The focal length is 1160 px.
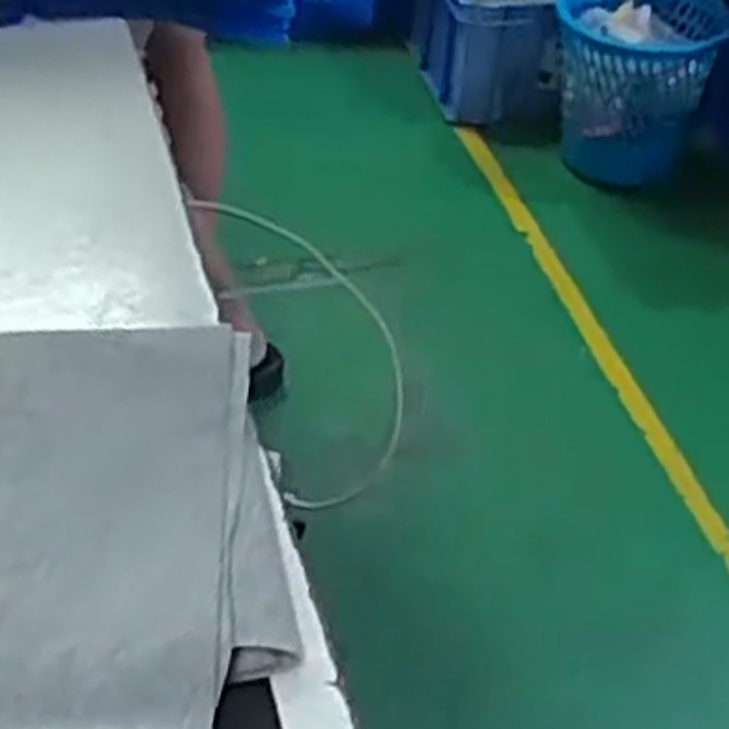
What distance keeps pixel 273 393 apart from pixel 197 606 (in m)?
1.430

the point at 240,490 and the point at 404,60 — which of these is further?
the point at 404,60

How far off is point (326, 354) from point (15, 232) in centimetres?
129.2

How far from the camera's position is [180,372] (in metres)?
0.349

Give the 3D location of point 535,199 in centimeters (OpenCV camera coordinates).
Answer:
(31.9, -30.7, 217.7)

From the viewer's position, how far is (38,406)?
33.2 cm

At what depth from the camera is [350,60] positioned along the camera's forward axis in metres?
2.438

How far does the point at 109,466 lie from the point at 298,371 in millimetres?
1394

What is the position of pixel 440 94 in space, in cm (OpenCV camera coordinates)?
(15.4, -54.8, 239.1)

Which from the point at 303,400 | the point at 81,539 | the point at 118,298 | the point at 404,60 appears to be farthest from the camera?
the point at 404,60

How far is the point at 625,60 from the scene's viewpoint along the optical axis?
6.845 ft

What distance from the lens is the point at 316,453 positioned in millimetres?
1758

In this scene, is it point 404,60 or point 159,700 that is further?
point 404,60

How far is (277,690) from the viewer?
290 millimetres

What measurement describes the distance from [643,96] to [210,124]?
114.1 cm

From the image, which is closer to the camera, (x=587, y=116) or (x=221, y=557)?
(x=221, y=557)

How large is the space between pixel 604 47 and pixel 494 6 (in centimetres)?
29.4

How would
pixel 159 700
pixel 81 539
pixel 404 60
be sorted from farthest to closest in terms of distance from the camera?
pixel 404 60 > pixel 81 539 > pixel 159 700

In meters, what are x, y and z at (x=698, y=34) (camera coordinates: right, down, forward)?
(0.601, -0.592, 2.120)

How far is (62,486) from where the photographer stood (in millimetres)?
310

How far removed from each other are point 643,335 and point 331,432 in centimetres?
54.2

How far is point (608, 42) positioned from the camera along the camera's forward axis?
6.787ft

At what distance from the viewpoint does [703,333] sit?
6.214ft
